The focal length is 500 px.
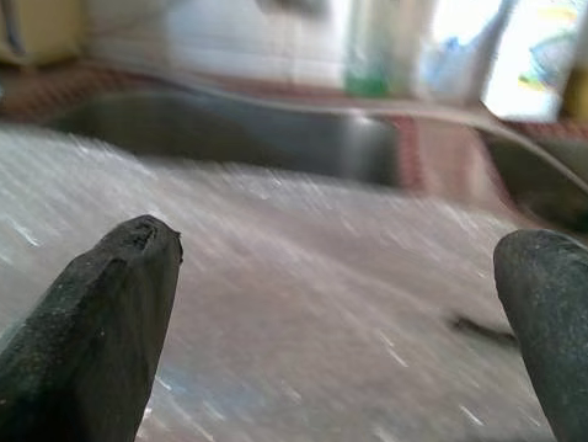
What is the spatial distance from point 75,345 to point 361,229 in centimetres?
22.9

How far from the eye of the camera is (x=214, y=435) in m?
0.188

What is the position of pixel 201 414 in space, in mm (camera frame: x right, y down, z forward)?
(-36, 74, 190)

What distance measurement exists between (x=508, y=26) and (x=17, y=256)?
1.901 feet

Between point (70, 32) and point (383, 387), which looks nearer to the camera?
point (383, 387)

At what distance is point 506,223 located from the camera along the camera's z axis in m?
0.315

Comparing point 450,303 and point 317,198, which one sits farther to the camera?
point 317,198

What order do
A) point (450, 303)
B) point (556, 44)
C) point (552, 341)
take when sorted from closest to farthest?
point (552, 341) < point (450, 303) < point (556, 44)

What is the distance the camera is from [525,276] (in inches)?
3.47

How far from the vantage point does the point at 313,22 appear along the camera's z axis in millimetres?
681

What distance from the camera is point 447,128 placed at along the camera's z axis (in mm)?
567

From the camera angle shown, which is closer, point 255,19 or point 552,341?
point 552,341

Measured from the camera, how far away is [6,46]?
23.60 inches

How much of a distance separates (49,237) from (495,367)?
221 millimetres

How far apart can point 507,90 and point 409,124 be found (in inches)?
5.69

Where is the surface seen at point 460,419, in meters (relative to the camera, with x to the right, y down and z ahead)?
(0.063, 0.075, 0.185)

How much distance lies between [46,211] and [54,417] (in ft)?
0.801

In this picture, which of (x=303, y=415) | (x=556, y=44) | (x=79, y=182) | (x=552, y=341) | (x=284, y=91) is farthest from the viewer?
(x=284, y=91)

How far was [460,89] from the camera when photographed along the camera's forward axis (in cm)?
62.3

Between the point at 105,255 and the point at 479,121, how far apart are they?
57.8 cm

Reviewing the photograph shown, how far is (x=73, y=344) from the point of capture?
0.202ft

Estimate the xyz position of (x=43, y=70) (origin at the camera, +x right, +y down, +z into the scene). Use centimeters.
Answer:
(-32.6, -19.6, 64.5)

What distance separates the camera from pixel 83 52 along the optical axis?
0.738 metres
